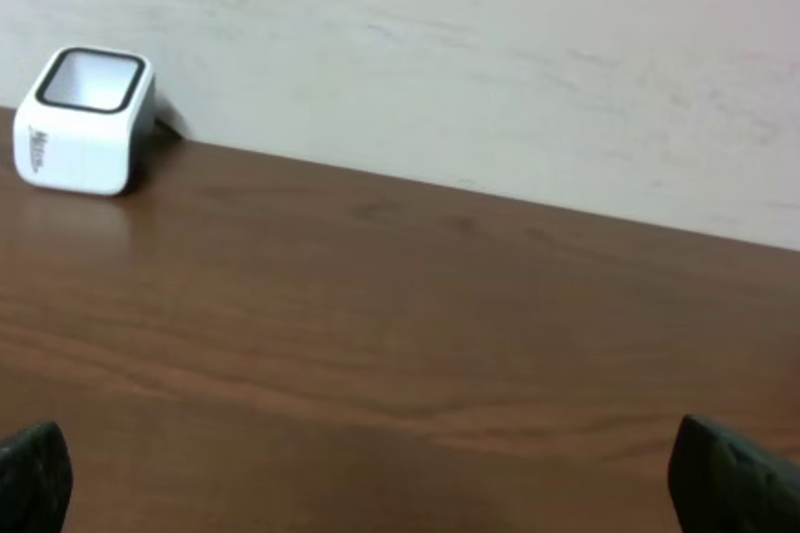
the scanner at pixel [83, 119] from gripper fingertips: 0.44 m.
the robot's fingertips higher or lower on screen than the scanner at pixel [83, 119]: Lower.
